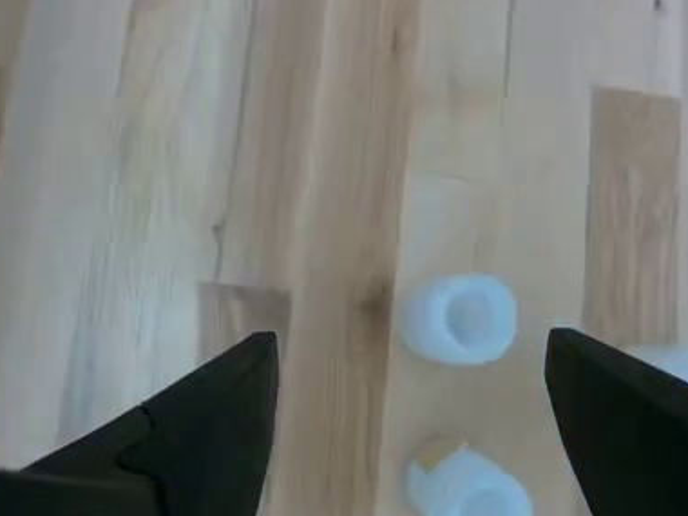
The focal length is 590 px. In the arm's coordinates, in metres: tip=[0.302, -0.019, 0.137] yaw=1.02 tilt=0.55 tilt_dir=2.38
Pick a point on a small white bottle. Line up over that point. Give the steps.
Small white bottle: pixel (468, 496)
Spot straight below the gripper: (341, 364)
Offset right in the image ~ 0.038 m
Offset up in the image ~ -0.045 m
Image right, in the arm's axes = (cos(yaw), sin(yaw)) = (cos(1.02), sin(1.02)) = (0.523, 0.852)
Image up, in the arm's axes = (-sin(yaw), cos(yaw)) = (-0.852, 0.523)
Move = offset right * image right + offset up * image up = 0.038 * (0.523, 0.852) + (-0.045) * (-0.852, 0.523) = (0.058, 0.009) m
Goal = tip + move = (0.302, -0.019) + (0.058, 0.009) = (0.360, -0.010) m
Distance to move = sqrt(0.058**2 + 0.009**2) = 0.059 m
Lined up before moving (within 0.02 m)? 0.059 >= 0.02, so no
